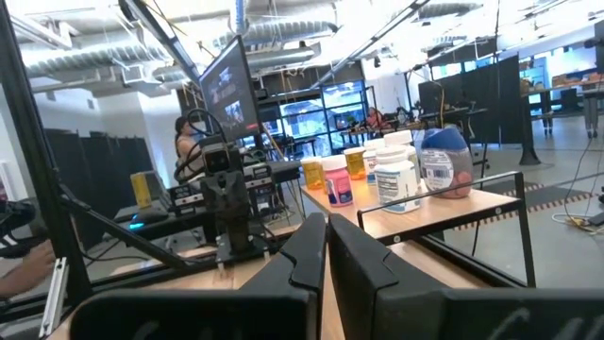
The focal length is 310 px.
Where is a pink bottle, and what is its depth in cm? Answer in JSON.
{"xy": [334, 163], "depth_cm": 48.9}
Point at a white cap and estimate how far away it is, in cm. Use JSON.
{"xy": [391, 137], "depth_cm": 52.5}
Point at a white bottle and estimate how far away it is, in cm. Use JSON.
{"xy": [394, 169], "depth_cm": 38.5}
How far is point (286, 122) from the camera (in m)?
5.291
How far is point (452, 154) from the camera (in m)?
0.389
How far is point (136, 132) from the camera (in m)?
4.800
